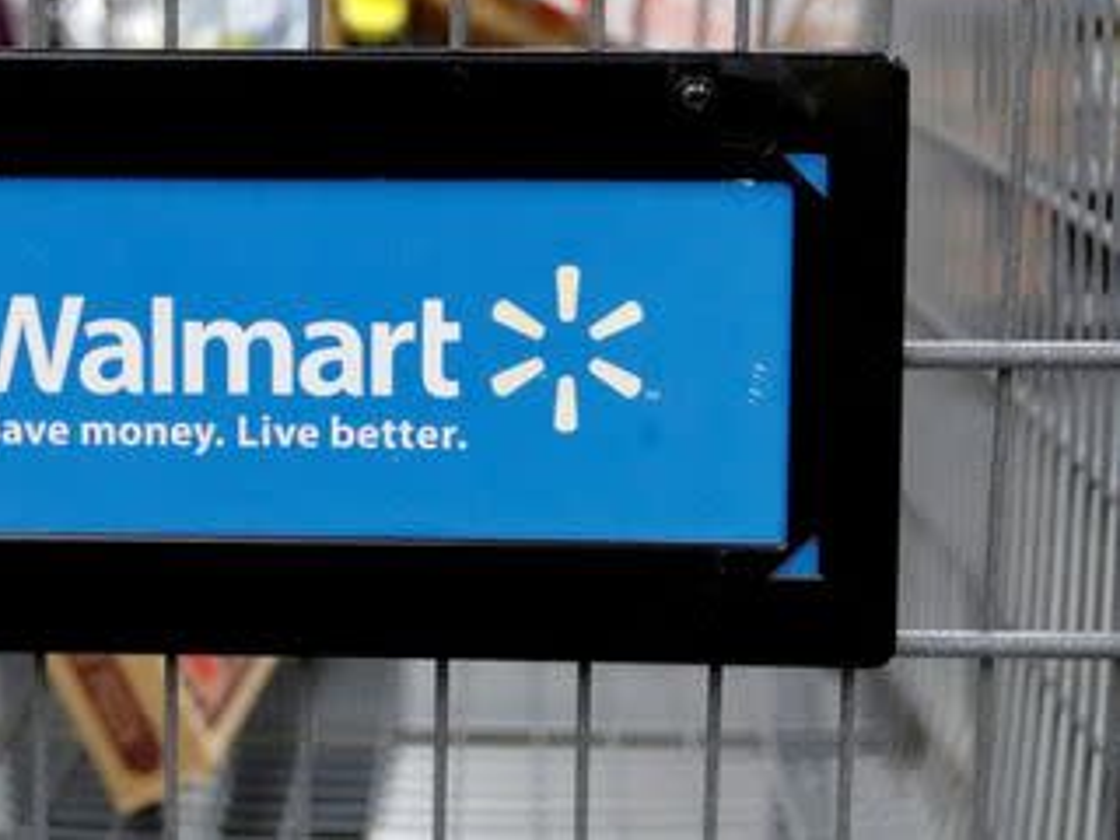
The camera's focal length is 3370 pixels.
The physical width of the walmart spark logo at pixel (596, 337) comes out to 0.05 metres.
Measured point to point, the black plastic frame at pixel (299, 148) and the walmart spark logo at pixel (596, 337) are 0.10 metres apart.
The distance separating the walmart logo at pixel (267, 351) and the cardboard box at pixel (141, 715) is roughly 0.45 metres.
